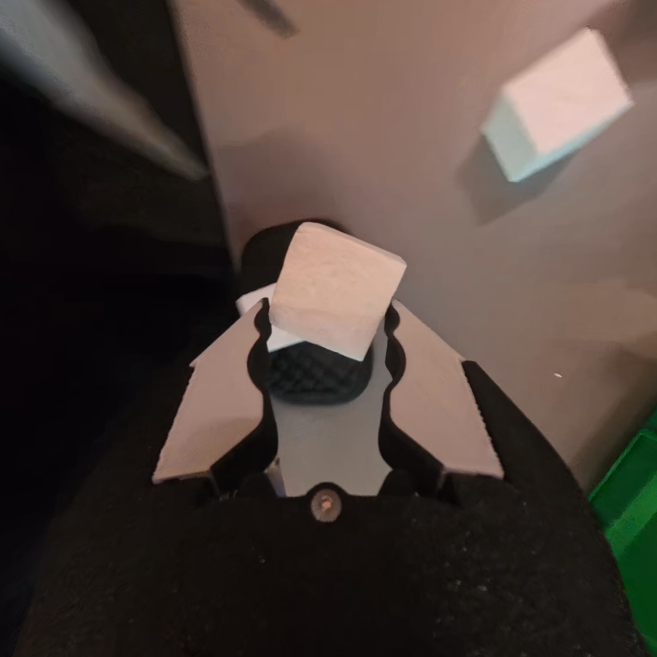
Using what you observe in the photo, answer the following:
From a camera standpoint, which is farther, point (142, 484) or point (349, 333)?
point (349, 333)

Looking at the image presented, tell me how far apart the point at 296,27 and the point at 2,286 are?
1.001ft

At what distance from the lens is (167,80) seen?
0.260m

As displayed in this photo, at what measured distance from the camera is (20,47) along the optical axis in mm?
103

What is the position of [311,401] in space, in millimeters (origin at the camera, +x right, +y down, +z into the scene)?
(-17, 75, 280)

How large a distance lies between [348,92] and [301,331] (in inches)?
9.43

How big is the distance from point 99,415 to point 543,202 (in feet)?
1.237

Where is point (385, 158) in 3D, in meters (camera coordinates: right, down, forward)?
(0.050, -0.150, 0.243)

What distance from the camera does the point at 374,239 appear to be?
256 millimetres

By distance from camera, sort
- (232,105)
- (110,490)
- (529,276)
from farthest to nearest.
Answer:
(232,105) → (529,276) → (110,490)

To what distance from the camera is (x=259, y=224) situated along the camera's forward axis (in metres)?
0.283

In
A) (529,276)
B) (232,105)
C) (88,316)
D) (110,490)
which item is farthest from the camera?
(232,105)

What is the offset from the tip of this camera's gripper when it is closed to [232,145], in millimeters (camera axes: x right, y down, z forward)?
(-96, -170, 124)

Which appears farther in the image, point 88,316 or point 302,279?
point 88,316

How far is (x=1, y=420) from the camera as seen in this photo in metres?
0.161

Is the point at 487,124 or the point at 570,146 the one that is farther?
the point at 487,124

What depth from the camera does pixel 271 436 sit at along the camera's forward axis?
2.97 inches

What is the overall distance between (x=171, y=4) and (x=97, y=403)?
0.377 meters

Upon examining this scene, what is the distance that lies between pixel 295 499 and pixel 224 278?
0.288 metres

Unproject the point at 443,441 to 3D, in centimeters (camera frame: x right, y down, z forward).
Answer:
(2.8, 2.8, 6.8)

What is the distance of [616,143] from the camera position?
20.0cm

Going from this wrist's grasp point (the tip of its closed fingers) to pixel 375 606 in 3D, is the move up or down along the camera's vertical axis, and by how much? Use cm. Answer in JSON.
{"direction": "down", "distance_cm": 5.5}

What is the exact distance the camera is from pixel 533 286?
0.228 metres

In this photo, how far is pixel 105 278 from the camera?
21.9 cm

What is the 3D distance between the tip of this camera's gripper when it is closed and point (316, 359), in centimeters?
12.6

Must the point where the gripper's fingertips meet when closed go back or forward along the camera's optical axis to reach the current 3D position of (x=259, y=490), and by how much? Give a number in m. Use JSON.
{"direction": "back", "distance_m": 0.096}

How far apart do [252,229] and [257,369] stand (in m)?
0.230
